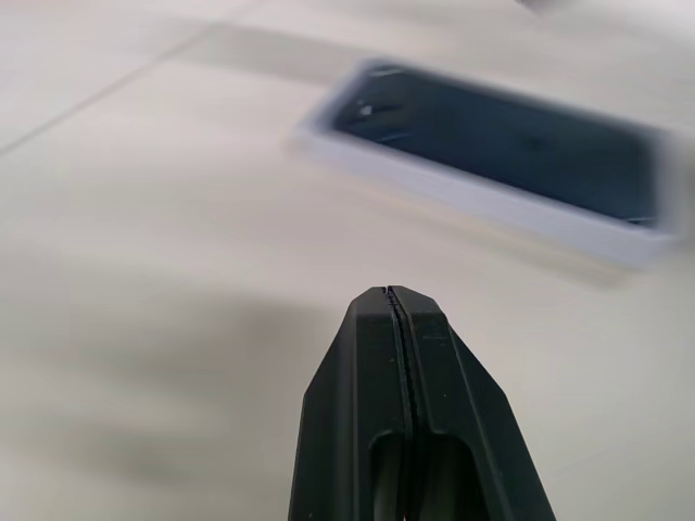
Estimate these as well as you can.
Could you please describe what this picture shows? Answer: A black gripper with its jaws together points over a pale surface, with a blurry white rectangular box with a dark interior lying beyond it.
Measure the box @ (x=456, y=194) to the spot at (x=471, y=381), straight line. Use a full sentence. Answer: The distance separating the box @ (x=456, y=194) and the spot at (x=471, y=381) is roughly 15.1 cm.
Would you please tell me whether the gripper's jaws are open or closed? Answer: Closed
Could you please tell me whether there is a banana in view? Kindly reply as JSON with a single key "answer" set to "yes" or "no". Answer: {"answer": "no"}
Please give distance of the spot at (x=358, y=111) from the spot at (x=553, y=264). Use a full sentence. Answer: In the real scene, the spot at (x=358, y=111) and the spot at (x=553, y=264) are separated by 12.7 cm, point to point.
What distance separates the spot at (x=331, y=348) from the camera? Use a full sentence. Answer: Relative to the camera, the spot at (x=331, y=348) sits at a depth of 7.5 cm.
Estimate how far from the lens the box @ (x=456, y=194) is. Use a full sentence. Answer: From where the picture was taken, the box @ (x=456, y=194) is about 20.4 cm away.
